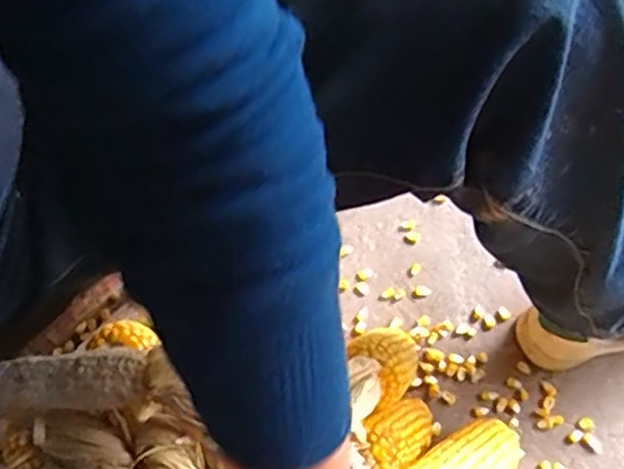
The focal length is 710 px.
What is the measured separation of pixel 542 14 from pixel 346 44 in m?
0.087

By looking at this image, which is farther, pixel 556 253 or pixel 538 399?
pixel 538 399

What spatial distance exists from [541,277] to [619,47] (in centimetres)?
23.1

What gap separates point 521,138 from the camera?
1.129ft

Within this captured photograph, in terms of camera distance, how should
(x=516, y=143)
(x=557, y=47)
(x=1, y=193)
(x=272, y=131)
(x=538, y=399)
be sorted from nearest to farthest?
(x=272, y=131) → (x=557, y=47) → (x=516, y=143) → (x=1, y=193) → (x=538, y=399)

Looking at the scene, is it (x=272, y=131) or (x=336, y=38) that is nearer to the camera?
(x=272, y=131)

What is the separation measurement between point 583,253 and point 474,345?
222 mm

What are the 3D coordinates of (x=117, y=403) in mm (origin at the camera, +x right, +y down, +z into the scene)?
(-121, 105, 448)

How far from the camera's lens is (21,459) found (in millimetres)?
486

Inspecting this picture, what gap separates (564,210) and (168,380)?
260 millimetres

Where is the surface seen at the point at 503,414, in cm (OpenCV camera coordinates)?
(17.5, 16.4, 64.7)

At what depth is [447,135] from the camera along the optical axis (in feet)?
1.068

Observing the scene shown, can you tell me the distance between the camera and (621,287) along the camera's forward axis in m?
0.486

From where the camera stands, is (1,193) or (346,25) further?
(1,193)

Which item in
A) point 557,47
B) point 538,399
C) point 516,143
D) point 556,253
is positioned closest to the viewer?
point 557,47

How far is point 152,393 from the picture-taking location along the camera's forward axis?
431 mm

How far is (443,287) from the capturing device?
71.1 centimetres

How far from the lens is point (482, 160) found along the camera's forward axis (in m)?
0.362

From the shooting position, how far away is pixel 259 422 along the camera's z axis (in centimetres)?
28.3

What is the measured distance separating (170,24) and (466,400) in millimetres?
534

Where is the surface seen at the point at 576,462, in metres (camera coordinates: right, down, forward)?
(0.234, 0.201, 0.626)

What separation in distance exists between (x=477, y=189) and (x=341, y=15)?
11.9 cm

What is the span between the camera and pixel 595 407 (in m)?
0.651
